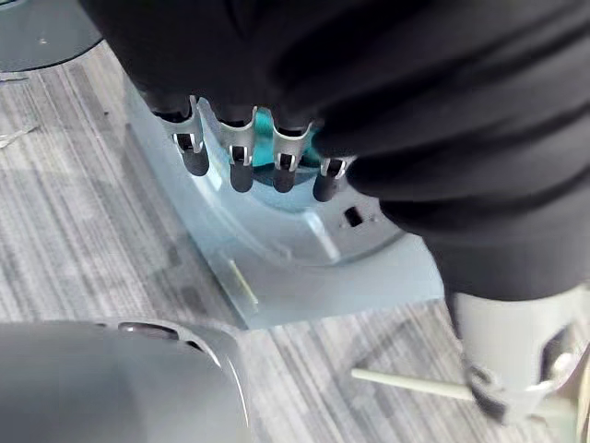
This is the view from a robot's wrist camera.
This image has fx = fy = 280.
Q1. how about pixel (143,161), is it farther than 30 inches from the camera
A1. No.

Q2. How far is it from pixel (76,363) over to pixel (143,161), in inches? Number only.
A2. 24.9

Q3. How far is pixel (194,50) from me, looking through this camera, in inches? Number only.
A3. 2.4

